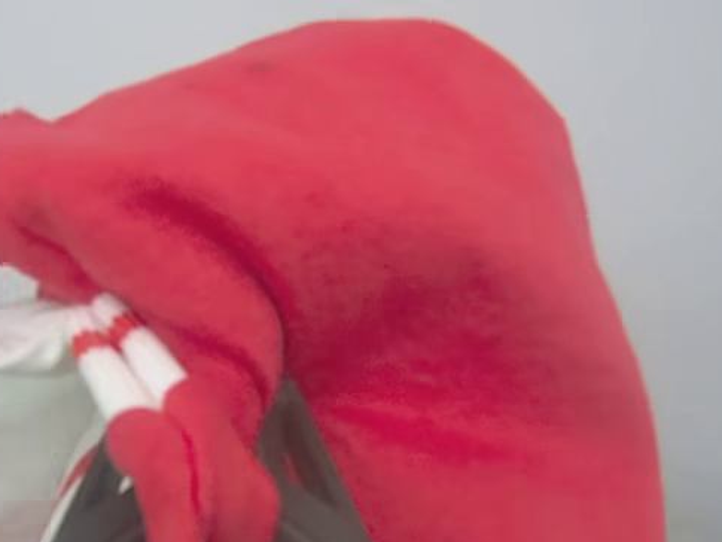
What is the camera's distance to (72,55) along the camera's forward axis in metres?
0.54

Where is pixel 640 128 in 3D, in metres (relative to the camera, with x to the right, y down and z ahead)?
(0.155, -0.079, 0.452)

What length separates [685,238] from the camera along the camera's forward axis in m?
0.47

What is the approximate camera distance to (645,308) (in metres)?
0.50

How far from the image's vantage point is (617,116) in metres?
0.45

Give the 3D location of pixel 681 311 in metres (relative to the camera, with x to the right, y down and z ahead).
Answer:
(0.197, 0.027, 0.493)

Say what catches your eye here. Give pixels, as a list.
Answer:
- garment (419,325)

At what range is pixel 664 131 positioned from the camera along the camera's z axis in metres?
0.45

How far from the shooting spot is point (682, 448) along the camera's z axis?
535 millimetres

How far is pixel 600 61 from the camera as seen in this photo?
0.44 m

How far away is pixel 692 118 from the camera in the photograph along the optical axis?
0.44 meters
